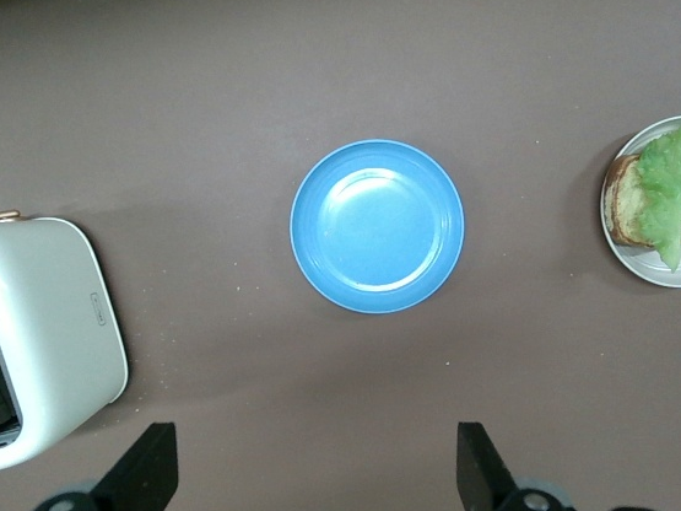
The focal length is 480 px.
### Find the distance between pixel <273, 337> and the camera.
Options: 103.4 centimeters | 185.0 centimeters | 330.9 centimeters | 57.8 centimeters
57.8 centimeters

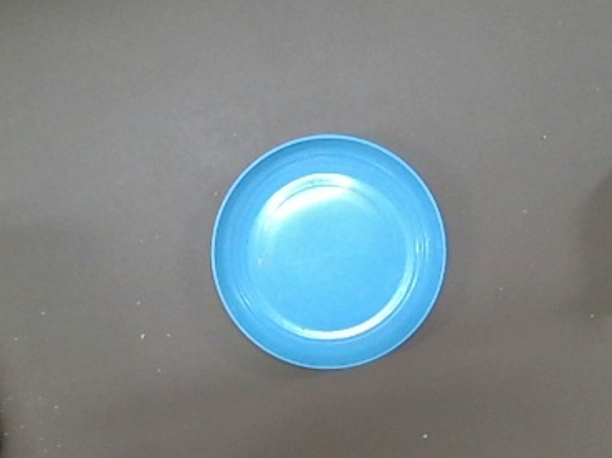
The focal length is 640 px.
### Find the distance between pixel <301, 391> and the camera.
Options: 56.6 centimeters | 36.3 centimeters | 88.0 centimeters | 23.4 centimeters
56.6 centimeters

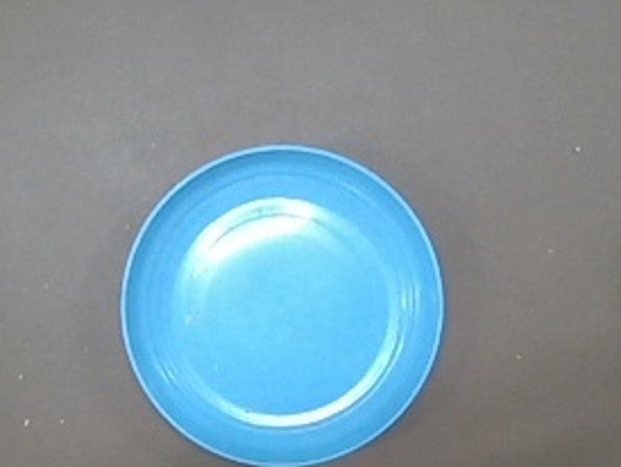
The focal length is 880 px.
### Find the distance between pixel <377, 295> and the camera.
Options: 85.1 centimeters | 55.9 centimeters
55.9 centimeters

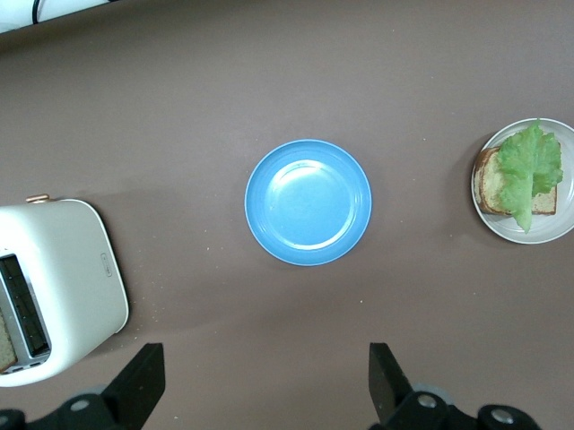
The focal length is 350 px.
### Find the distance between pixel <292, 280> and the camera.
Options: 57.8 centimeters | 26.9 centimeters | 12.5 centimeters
57.8 centimeters

